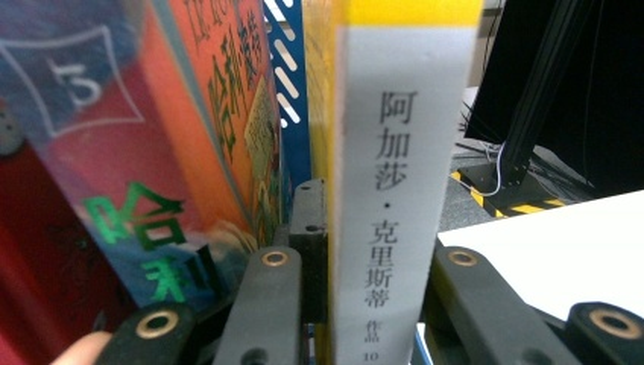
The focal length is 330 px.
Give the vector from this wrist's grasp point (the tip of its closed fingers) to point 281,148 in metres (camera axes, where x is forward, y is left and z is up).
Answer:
(0.105, 0.036, 0.030)

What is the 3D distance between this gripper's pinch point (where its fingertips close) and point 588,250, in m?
0.330

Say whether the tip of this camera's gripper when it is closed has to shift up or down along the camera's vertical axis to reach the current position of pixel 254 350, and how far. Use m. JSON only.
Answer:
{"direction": "down", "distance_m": 0.018}

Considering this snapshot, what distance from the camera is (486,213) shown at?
4.384 feet

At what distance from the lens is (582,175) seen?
1.238 m

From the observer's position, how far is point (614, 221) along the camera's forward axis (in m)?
0.353

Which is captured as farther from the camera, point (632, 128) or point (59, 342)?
point (632, 128)

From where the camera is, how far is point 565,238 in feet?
1.092

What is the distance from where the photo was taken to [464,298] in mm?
60

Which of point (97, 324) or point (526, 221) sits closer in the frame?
point (97, 324)

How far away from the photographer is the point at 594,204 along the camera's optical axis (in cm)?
37.8

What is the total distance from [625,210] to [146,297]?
486mm

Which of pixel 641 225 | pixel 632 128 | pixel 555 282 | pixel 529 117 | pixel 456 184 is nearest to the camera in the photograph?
pixel 555 282

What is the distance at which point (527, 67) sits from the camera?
1220 millimetres

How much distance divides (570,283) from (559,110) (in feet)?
3.979

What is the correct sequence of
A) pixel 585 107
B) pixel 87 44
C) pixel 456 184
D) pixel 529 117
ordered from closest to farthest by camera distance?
pixel 87 44
pixel 585 107
pixel 529 117
pixel 456 184

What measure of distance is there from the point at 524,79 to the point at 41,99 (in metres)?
1.511

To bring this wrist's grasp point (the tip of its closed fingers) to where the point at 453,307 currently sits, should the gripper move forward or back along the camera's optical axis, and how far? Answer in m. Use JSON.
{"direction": "back", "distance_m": 0.051}

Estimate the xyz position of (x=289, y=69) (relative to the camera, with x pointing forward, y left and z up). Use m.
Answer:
(0.219, 0.021, 0.076)

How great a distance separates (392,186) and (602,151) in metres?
1.467

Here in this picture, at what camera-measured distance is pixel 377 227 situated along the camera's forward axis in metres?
0.056

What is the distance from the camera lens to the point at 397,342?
0.072 metres

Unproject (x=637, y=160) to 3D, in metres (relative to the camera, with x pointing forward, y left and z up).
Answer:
(1.057, -1.020, 0.073)

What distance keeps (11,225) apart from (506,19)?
4.653 feet

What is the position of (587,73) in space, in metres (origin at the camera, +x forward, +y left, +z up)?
(1.102, -0.896, 0.368)

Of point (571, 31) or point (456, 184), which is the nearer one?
point (571, 31)
